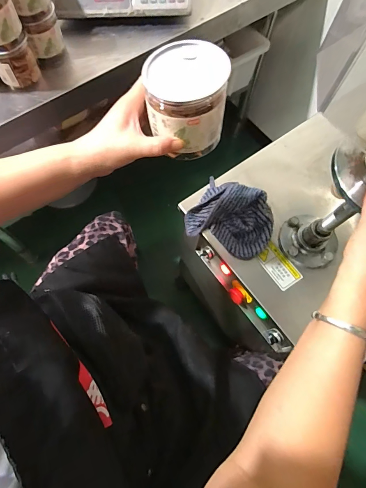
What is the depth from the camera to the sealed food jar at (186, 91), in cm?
33.3
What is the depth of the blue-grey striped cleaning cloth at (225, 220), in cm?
59.9
